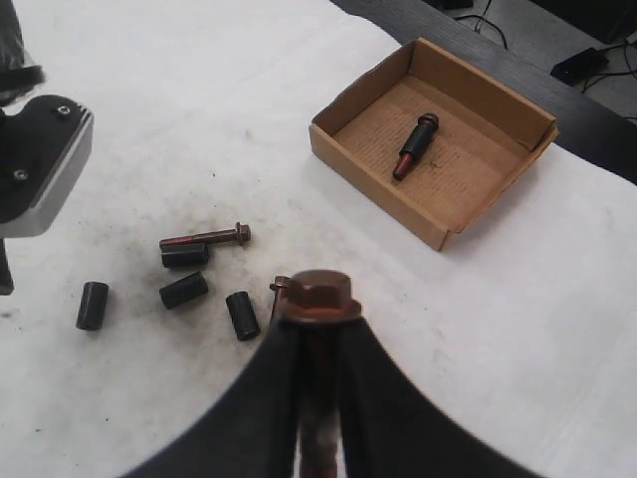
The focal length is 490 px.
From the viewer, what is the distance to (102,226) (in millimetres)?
421

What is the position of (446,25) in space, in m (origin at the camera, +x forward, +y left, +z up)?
(0.544, -0.140, 0.211)

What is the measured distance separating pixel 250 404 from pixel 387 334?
311mm

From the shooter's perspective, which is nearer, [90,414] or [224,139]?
[90,414]

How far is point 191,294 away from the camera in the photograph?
380 mm

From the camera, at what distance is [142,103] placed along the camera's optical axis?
48.8cm

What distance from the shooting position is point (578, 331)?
37.8 cm

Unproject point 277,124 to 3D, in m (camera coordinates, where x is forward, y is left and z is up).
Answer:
(0.475, 0.041, 0.089)

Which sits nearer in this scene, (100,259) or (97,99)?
(100,259)

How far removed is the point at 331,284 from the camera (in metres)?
0.11

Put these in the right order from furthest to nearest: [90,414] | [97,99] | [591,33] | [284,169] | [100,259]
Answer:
[591,33] → [97,99] → [284,169] → [100,259] → [90,414]

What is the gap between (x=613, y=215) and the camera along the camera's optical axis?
1.396 ft

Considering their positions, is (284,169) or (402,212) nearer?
(402,212)

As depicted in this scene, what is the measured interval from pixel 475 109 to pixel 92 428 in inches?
16.58

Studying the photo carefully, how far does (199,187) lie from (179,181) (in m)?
0.02

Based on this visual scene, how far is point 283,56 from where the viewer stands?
520 millimetres

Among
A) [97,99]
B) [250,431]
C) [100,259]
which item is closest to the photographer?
[250,431]

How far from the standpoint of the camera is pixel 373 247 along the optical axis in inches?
16.24

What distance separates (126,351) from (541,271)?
33.3cm

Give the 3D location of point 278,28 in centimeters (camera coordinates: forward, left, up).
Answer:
(54.0, 4.5, 20.7)

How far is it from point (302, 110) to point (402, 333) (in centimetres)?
23.7

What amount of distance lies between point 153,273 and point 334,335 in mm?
325

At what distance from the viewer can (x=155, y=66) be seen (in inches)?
20.18
